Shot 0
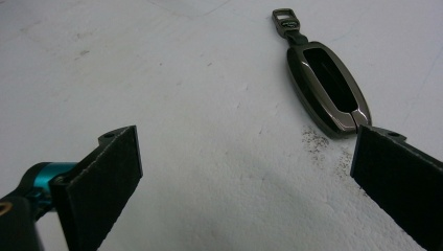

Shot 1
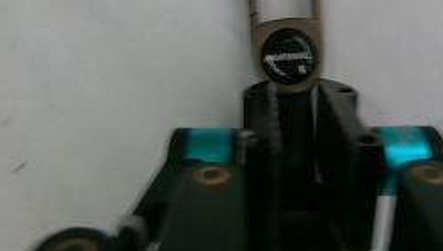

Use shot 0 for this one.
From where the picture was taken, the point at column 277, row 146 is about fifteen centimetres away.
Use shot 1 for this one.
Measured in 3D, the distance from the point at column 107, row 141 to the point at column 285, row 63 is six centimetres.
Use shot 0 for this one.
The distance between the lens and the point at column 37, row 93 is nineteen centimetres.
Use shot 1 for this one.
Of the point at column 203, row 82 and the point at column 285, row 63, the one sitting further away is the point at column 203, row 82.
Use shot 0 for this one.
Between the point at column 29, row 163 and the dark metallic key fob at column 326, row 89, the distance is twenty-one centimetres.
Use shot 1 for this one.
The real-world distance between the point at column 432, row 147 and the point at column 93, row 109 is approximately nine centimetres.
